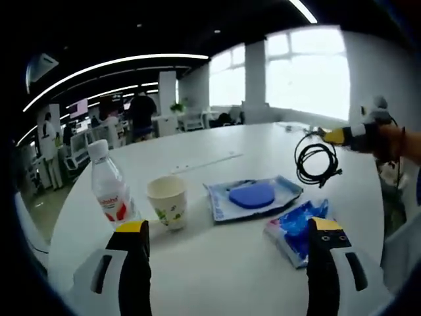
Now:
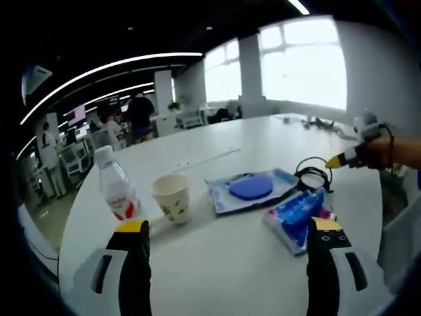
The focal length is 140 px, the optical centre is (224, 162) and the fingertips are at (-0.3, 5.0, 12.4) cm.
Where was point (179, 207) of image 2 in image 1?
[176, 212]
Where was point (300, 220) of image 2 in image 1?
[304, 230]
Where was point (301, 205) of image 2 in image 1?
[304, 215]
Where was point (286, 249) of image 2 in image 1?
[288, 262]
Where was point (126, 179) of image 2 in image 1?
[120, 178]
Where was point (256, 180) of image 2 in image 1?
[258, 188]
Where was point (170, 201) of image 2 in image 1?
[166, 205]
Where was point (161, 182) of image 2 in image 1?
[157, 184]
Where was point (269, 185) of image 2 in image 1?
[271, 193]
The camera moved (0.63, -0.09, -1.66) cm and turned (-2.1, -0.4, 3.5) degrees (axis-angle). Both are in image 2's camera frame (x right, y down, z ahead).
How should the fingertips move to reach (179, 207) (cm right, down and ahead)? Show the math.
Match in image 1: (176, 212)
Lens distortion: small
Corrected for the turn = (176, 212) rotated by (2.1, 0.4, -3.5) degrees = (181, 209)
Shift in x = 181 − 179 = 2 px, too small to triangulate
Estimated depth ≈ 22.4 cm
Right of the camera ≈ -7.6 cm
Down from the camera ≈ 7.8 cm
From the fingertips = (right, down, depth) − fingertips = (-7.6, 7.8, 22.4) − (-0.3, 5.0, 12.4) = (-7.3, 2.8, 10.0) cm
Is that point where the fingertips would close? no
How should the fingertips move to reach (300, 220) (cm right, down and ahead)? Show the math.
Match in image 1: (304, 230)
Lens distortion: too large to triangulate
Estimated depth ≈ 19.4 cm
Right of the camera ≈ 12.8 cm
Down from the camera ≈ 9.6 cm
From the fingertips = (right, down, depth) − fingertips = (12.8, 9.6, 19.4) − (-0.3, 5.0, 12.4) = (13.1, 4.6, 7.0) cm
Is that point where the fingertips would close? no
